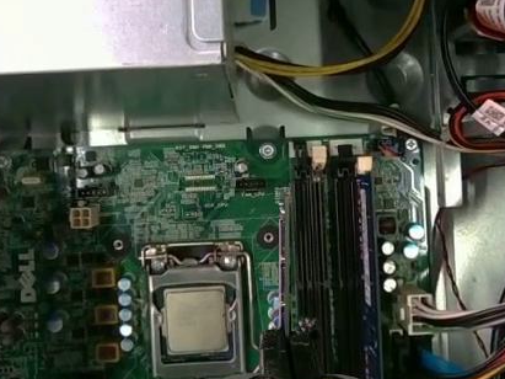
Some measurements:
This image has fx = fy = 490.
> How wide is the CPU socket where the fingers would close on it? Answer in a sentence.
To fit around the CPU socket, the fingers should spread 0.045 meters.
> What would a ruler say the CPU socket is, lengthwise? Answer in a sentence.
Lengthwise, the CPU socket comes in at around 0.065 meters.
